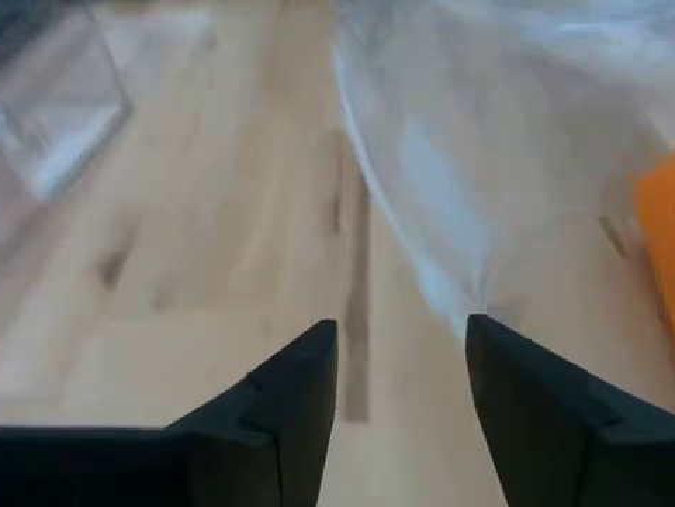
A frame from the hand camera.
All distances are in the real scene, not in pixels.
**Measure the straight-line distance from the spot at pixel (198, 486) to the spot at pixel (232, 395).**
3.1 cm.

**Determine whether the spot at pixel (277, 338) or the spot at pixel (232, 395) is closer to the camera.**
The spot at pixel (232, 395).

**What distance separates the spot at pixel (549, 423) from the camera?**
6.6 cm.

